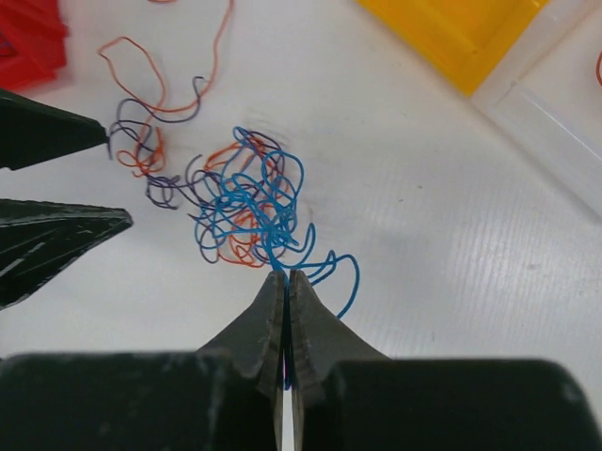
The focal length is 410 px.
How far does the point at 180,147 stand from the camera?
1.193 ft

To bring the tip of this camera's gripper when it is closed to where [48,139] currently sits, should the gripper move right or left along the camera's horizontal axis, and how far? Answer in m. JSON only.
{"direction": "left", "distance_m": 0.158}

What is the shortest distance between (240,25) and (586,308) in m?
0.336

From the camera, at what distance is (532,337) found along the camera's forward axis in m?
0.276

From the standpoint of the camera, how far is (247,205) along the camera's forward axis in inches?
13.45

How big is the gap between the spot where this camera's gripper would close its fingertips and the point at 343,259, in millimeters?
173

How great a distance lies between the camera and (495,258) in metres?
0.284

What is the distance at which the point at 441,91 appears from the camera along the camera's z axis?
0.967ft

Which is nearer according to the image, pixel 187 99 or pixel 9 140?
pixel 9 140

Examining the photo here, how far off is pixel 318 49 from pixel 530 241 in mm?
213

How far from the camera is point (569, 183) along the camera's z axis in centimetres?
24.8

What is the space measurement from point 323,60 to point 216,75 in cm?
9.6

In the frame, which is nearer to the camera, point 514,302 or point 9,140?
point 9,140

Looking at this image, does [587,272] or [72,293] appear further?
[72,293]

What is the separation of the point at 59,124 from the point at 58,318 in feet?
0.817

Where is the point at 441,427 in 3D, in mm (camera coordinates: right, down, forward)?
(10, 15, 30)

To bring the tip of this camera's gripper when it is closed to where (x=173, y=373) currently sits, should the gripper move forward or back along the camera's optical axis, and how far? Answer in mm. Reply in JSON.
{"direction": "back", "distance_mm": 117}

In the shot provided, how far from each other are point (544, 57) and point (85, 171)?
1.319ft

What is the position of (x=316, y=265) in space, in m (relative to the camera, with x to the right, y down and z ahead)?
(0.012, 0.032, 0.325)

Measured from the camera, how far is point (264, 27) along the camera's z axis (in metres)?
0.337

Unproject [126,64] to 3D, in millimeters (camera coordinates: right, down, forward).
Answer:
(-166, -154, 382)

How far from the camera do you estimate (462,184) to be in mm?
291

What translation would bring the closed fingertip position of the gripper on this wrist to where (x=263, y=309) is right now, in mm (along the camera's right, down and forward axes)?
(-5, 2, -46)

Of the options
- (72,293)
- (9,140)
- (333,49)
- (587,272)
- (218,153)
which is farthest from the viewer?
(72,293)

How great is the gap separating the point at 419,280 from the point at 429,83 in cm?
14.4

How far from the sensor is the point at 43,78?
1.232 ft

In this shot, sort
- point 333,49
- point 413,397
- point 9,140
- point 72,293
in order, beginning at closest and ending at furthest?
point 413,397 → point 9,140 → point 333,49 → point 72,293
